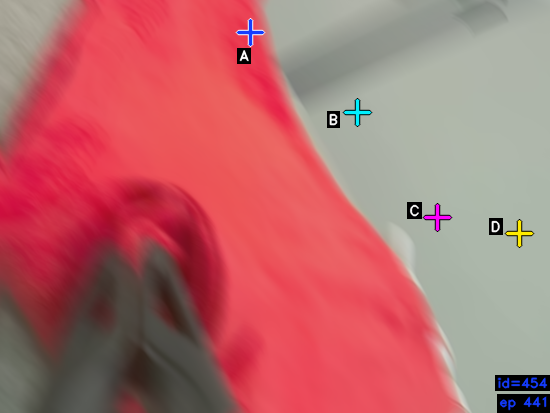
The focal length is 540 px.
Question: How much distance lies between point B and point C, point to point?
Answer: Around 18.5 centimetres

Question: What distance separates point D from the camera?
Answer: Around 78.7 centimetres

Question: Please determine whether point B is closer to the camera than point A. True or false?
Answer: False

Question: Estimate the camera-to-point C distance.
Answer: Around 78.7 centimetres

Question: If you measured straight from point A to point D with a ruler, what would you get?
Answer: Around 65.0 centimetres

